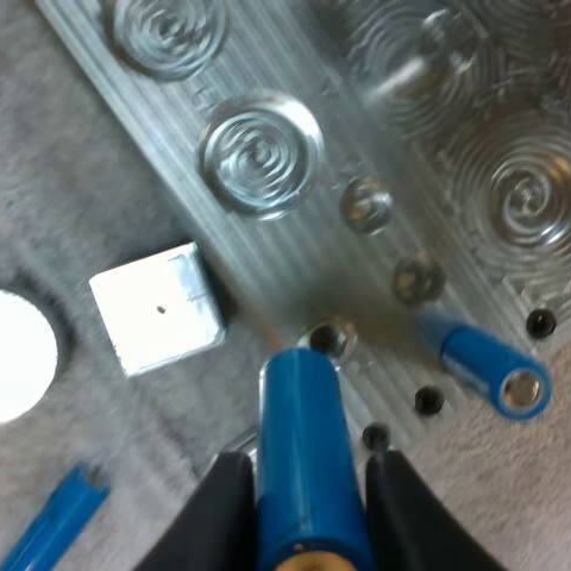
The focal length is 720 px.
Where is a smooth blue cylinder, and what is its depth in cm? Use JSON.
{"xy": [308, 499], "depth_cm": 10.2}
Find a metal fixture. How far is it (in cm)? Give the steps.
Pixel: (158, 308)
Edge pixels: (106, 328), (211, 292)
Size in pixels = √((211 - 106)² + (328 - 292)²) = 111 px
True size ≈ 4.1 cm
Distance from the camera = focal length × true size / size in pixels = 720 × 4.1 / 111 = 26.6 cm
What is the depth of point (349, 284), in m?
0.24
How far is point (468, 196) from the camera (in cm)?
24.1
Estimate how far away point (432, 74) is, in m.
0.23
